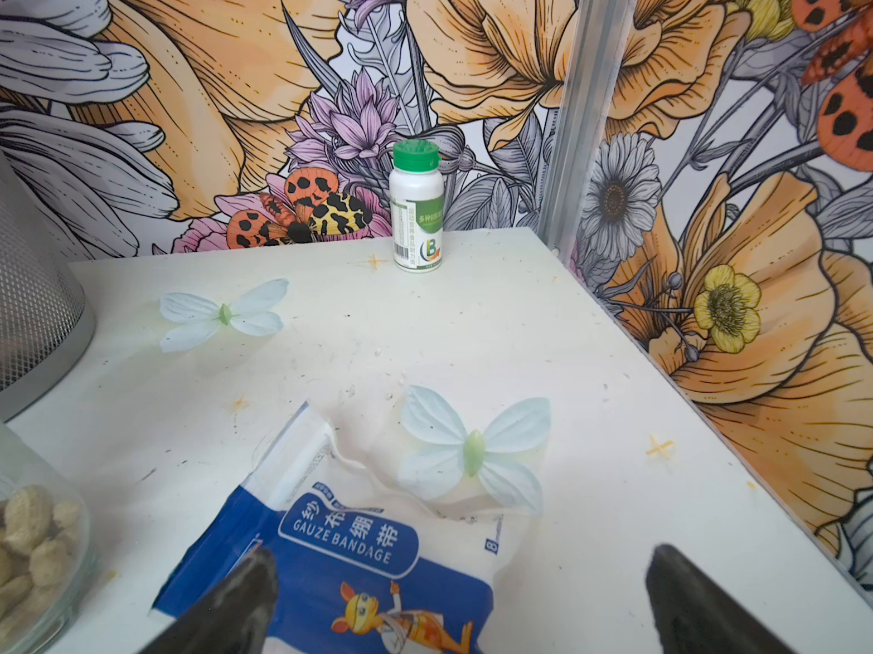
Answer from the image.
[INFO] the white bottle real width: 4.8 centimetres
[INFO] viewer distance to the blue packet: 14.8 centimetres
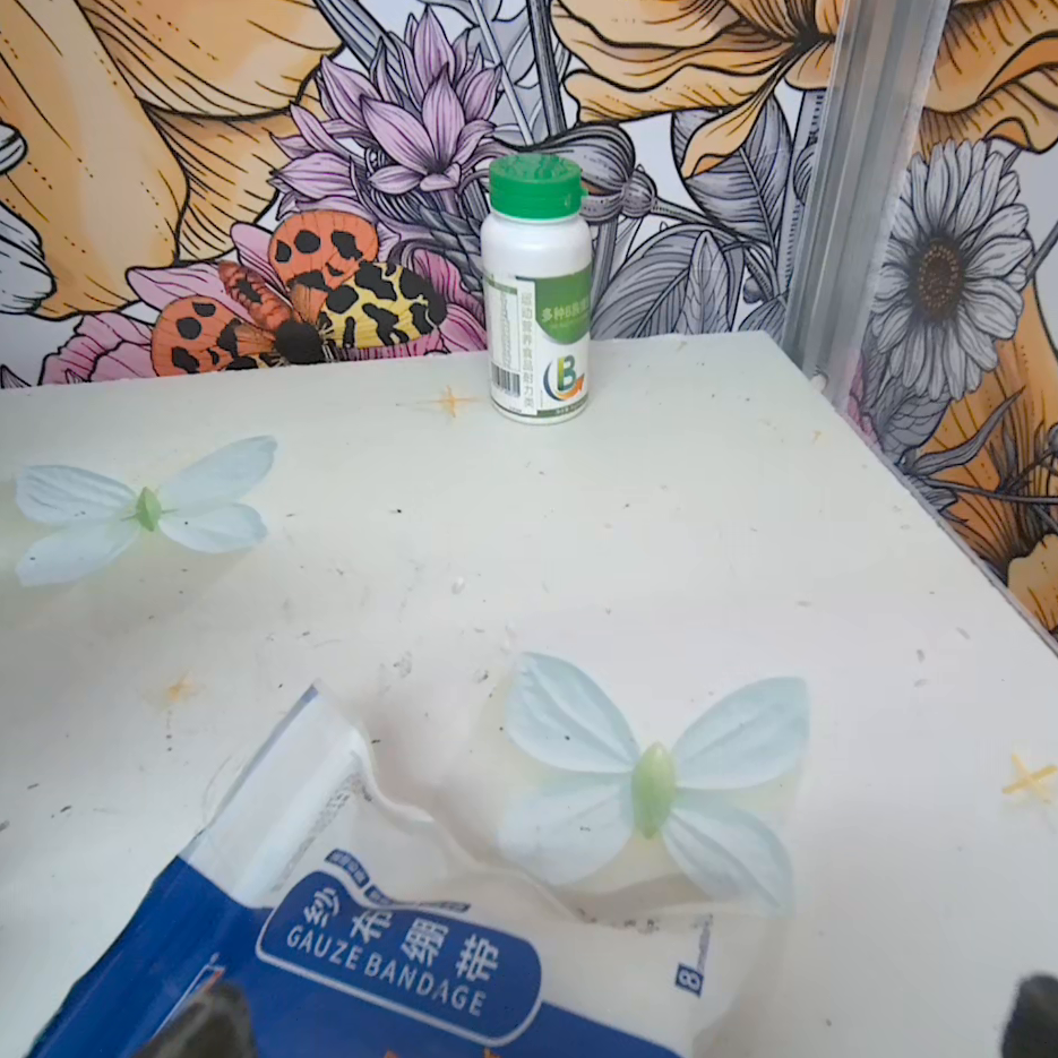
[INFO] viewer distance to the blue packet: 14.8 centimetres
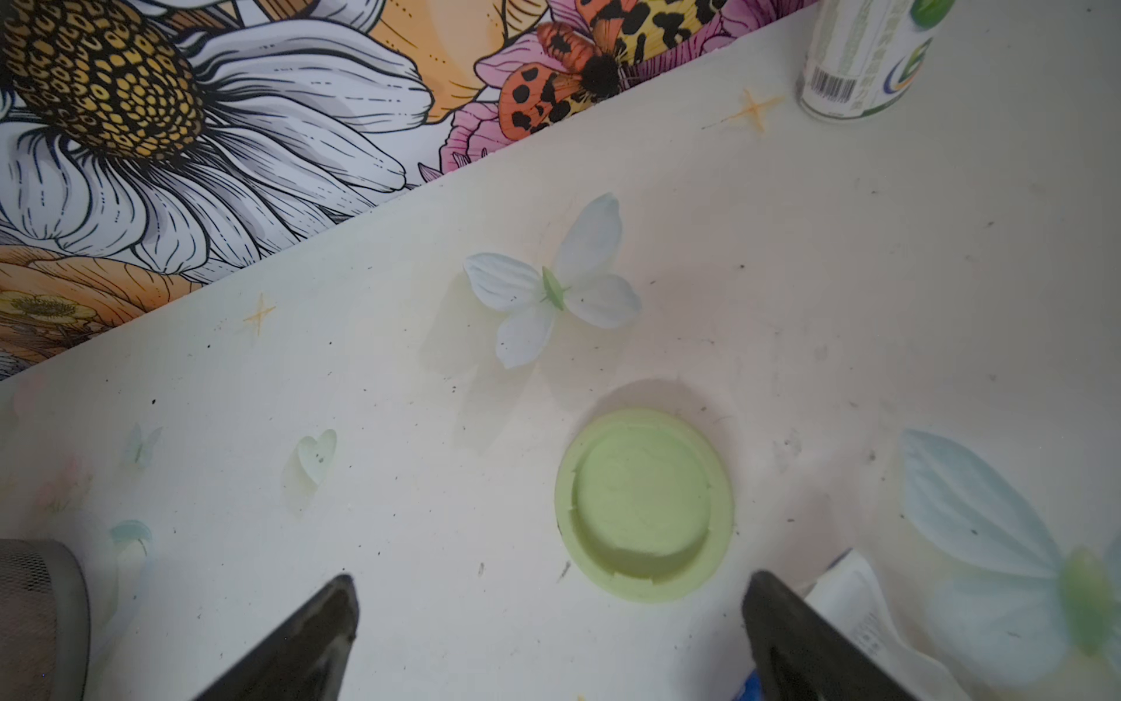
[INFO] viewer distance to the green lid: 18.8 centimetres
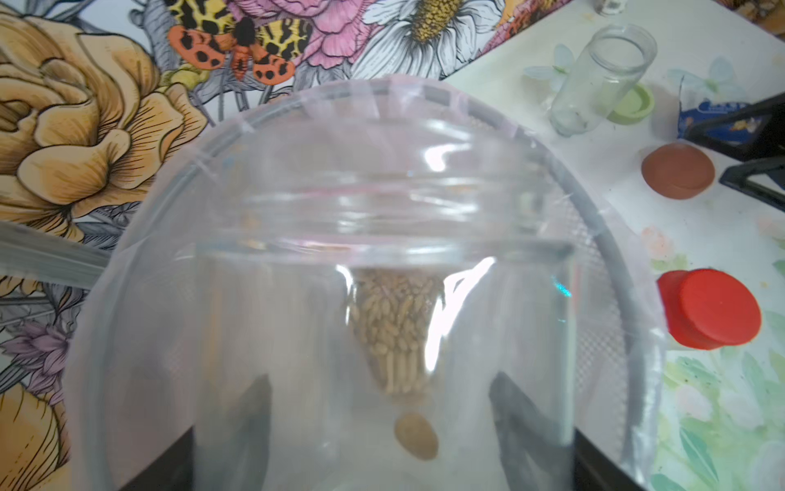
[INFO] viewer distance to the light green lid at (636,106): 47.3 centimetres
